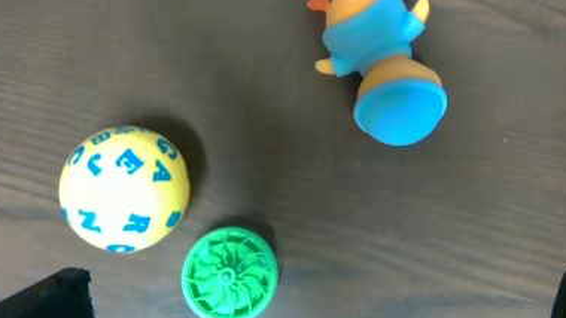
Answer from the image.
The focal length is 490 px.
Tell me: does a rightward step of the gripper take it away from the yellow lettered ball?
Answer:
Yep
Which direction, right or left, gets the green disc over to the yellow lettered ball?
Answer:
Left
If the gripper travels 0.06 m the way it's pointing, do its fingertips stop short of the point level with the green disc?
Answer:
Yep
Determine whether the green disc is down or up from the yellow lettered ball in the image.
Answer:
Down
